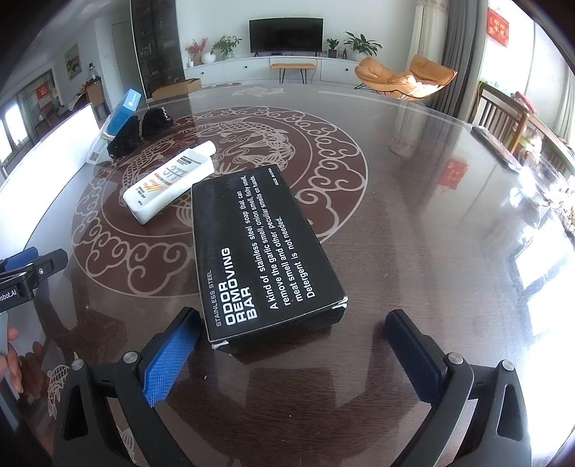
Can you tell me which is farther away, the white bottle at x=168, y=179 or the black box at x=262, y=259?
The white bottle
Of the spot at x=428, y=187 and the big round table at x=413, y=223, is the latter farther from the camera?
No
For this image, determine the depth of the spot at x=359, y=105. Measure in centimetres.
34.0 cm
Is the spot at x=350, y=310 located more distant from the camera compared to the orange chair at x=406, y=77?
No
how much further back is the spot at x=212, y=117 compared to the spot at x=242, y=304
Measure in centimetres.
20.8 cm
Looking at this photo, what's the depth of the spot at x=451, y=173? Measure in centimetres.
21.8 cm
